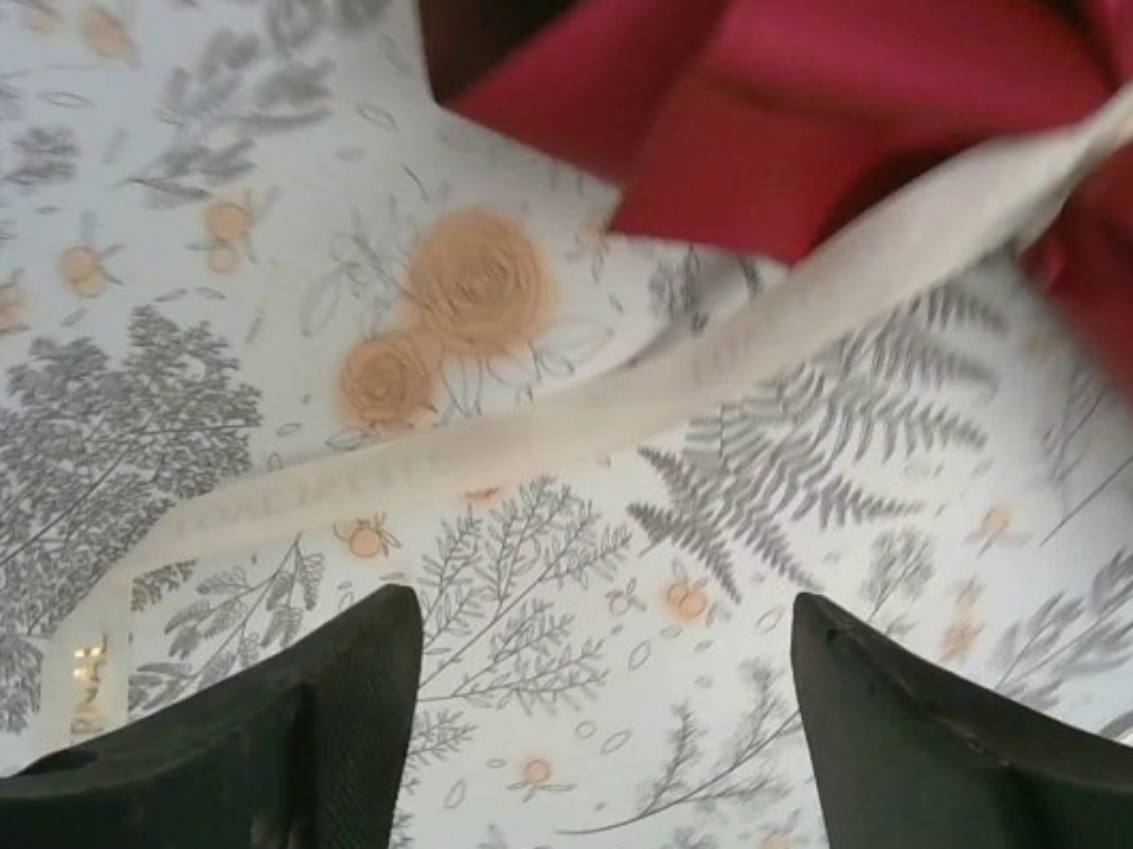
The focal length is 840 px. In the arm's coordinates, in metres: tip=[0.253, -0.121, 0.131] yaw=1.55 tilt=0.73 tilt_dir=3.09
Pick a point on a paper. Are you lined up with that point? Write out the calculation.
Paper: at (841, 95)
Spot straight below the gripper: (596, 505)
Offset right in the picture ≈ 0.054 m
Offset up in the picture ≈ 0.104 m
Picture right, in the arm's axes = (cos(yaw), sin(yaw)) = (cos(1.55), sin(1.55)) = (0.021, 1.000)
Picture up, in the arm's axes = (-sin(yaw), cos(yaw)) = (-1.000, 0.021)
Move = offset right × picture right + offset up × picture up = 0.054 × (0.021, 1.000) + 0.104 × (-1.000, 0.021) = (-0.103, 0.056) m
Target = tip + move = (0.253, -0.121) + (-0.103, 0.056) = (0.150, -0.065) m
Length of the move = √((-0.103)² + 0.056²) = 0.117 m
Lined up (within 0.02 m)? 0.117 ≥ 0.02, so no
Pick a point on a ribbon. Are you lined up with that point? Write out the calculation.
Ribbon: at (627, 394)
Spot straight below the gripper: (596, 505)
Offset right in the picture ≈ 0.010 m
Offset up in the picture ≈ 0.036 m
Picture right, in the arm's axes = (cos(yaw), sin(yaw)) = (cos(1.55), sin(1.55)) = (0.021, 1.000)
Picture up, in the arm's axes = (-sin(yaw), cos(yaw)) = (-1.000, 0.021)
Move = offset right × picture right + offset up × picture up = 0.010 × (0.021, 1.000) + 0.036 × (-1.000, 0.021) = (-0.036, 0.011) m
Target = tip + move = (0.253, -0.121) + (-0.036, 0.011) = (0.217, -0.110) m
Length of the move = √((-0.036)² + 0.011²) = 0.038 m
Lined up (within 0.02 m)? 0.038 ≥ 0.02, so no
